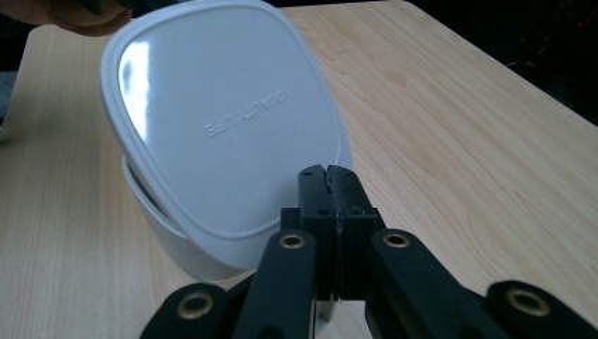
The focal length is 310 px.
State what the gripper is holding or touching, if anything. Apparently the edge of a white lid
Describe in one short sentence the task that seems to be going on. A lid is being taken off or put on a white container.
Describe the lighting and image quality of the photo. Slightly dim and soft, with a bright glare spot
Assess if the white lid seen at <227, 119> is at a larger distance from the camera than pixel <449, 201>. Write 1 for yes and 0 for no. 0
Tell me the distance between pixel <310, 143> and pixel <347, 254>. 2.4 inches
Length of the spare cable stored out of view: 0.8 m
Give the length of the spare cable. 0.8 m
